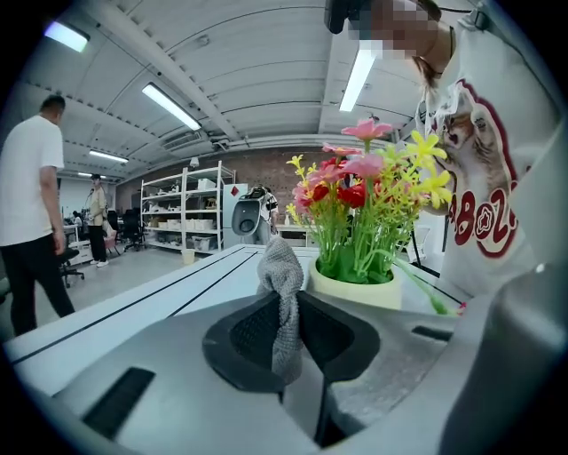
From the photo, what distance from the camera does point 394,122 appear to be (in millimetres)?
1892

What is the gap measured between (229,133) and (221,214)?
1865 mm

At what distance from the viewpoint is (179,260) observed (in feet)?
7.83

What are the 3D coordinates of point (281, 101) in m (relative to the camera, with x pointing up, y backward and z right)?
(2.188, -1.872, -0.070)

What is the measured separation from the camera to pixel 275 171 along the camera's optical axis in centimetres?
299.9

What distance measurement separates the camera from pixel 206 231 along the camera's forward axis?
256.7 cm

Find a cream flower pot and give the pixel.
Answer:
[355, 289]

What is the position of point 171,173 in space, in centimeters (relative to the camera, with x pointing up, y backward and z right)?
(161.8, -329.2, -355.4)

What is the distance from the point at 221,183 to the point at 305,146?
6.905 feet

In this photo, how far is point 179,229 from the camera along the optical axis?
2653mm

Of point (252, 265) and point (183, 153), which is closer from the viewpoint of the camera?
point (252, 265)

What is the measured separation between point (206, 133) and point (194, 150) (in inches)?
26.45

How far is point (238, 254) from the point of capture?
0.45m

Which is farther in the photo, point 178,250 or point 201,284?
point 178,250

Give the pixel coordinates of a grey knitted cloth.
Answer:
(282, 276)

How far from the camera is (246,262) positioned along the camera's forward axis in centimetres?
37.6

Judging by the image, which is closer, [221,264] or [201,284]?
[201,284]

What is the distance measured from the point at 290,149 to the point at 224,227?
2294 millimetres

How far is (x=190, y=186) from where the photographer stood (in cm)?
311.2
